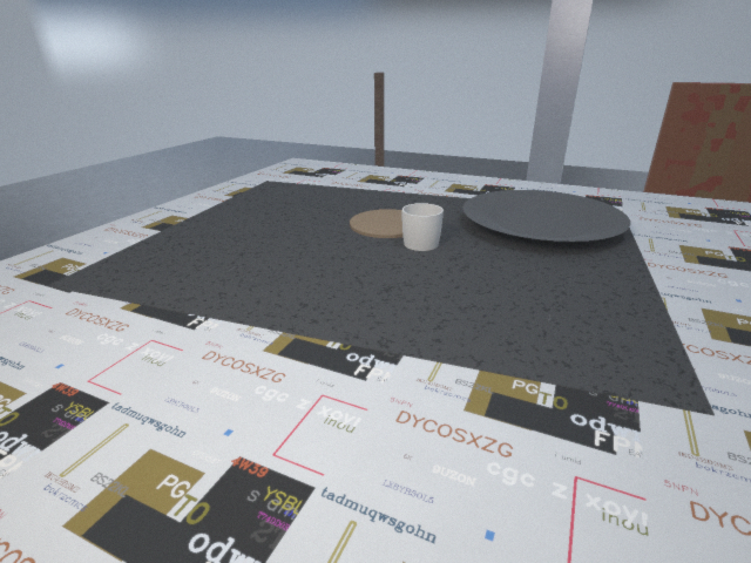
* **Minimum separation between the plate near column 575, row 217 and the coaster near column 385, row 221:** 5 centimetres
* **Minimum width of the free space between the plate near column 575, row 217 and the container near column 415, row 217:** 5 centimetres
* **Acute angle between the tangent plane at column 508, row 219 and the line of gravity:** 90 deg
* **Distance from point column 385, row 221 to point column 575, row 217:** 25 centimetres
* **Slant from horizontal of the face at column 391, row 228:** 0 deg
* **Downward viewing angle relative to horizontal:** 27 deg
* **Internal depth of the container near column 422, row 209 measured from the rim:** 4 centimetres
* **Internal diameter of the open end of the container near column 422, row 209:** 4 centimetres
